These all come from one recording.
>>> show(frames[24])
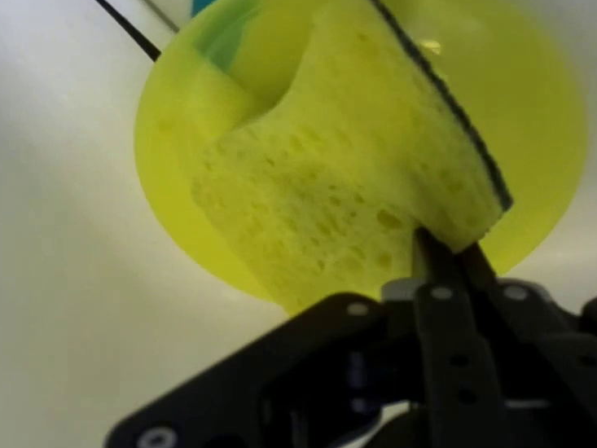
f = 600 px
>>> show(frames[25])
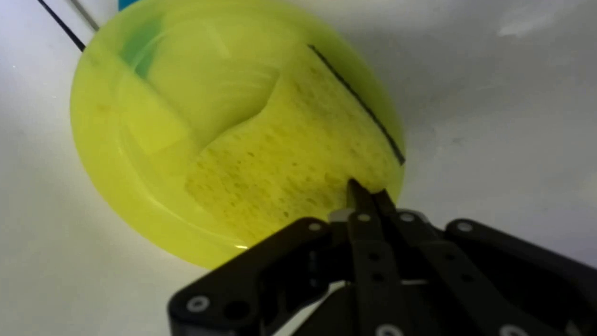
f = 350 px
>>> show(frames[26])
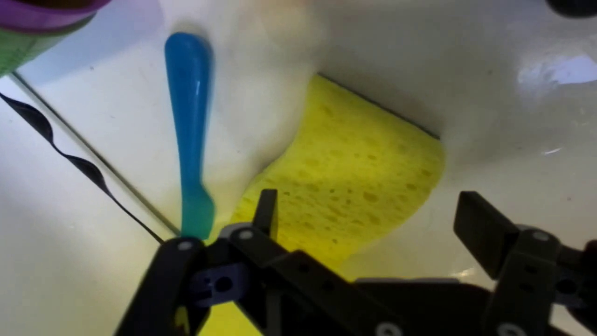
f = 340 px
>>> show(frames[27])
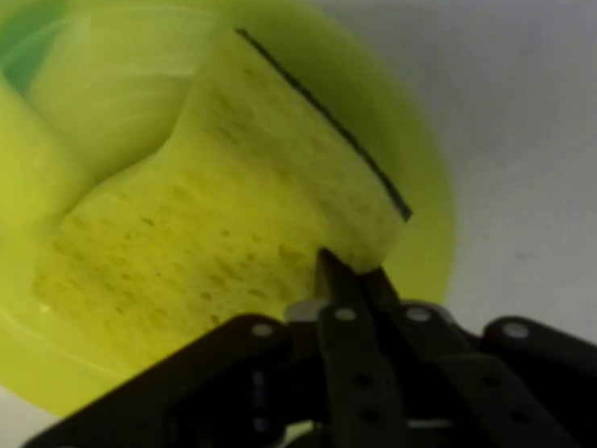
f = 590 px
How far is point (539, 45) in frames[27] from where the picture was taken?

0.175 metres

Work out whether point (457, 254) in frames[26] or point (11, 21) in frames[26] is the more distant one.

Point (457, 254) in frames[26]

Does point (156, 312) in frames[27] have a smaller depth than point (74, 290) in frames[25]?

Yes

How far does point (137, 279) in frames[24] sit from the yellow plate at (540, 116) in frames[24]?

0.215 metres

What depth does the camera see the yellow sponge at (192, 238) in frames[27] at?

0.173 metres

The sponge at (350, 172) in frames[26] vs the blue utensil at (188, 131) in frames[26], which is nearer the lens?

The sponge

